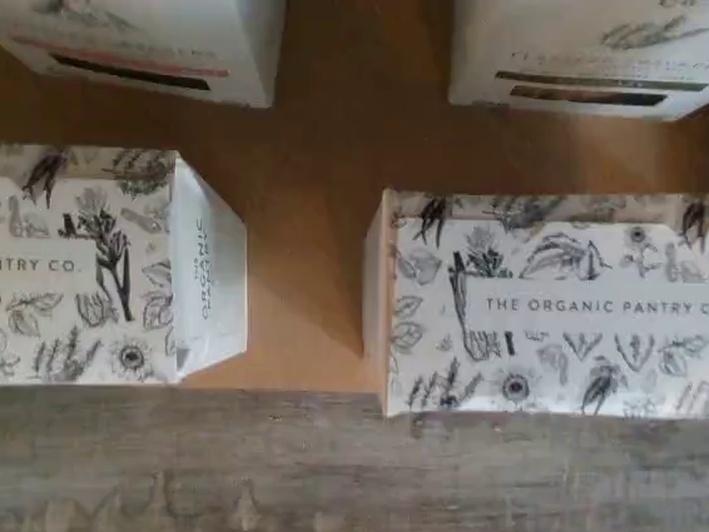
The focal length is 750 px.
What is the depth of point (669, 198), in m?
0.212
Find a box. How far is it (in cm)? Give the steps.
Pixel: (104, 262)
Opposite edges: (103, 149), (103, 383)
Size in pixels = 383 - 149 = 234 px
Real size: about 6.3 cm
Depth = focal length * real size / size in pixels = 750 * 6.3 / 234 = 20.2 cm
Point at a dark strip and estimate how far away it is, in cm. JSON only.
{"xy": [129, 74], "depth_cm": 34.9}
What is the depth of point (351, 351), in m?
0.392
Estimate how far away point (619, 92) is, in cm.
34.9
